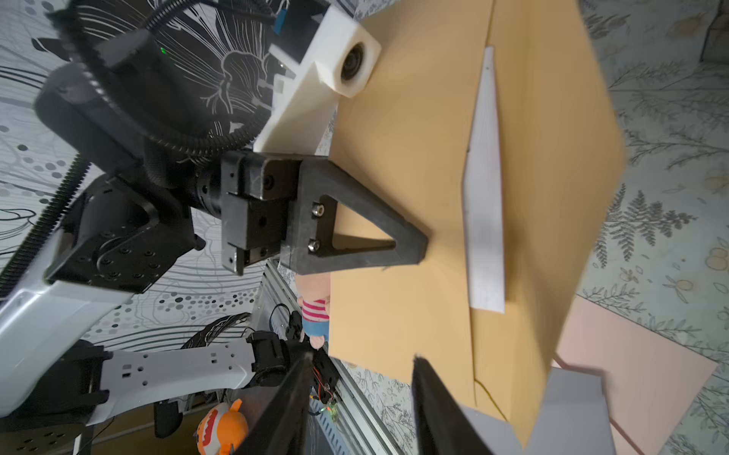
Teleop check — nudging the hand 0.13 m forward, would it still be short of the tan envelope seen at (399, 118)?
nope
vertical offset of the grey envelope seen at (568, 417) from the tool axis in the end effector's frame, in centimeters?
17.8 down
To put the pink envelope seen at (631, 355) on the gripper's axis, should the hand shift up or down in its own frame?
down
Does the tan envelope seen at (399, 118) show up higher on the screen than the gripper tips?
yep
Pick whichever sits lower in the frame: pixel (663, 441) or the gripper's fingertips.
pixel (663, 441)
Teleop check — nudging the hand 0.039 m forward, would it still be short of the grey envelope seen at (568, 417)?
yep
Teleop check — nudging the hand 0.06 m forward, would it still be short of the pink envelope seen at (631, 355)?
yep
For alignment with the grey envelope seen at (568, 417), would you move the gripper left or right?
right
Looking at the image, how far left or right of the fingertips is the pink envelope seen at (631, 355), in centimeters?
24.0 right
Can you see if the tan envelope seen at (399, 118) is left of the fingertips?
nope
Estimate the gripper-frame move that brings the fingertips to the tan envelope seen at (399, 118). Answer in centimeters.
2.0 right, 7.5 up, 9.2 forward
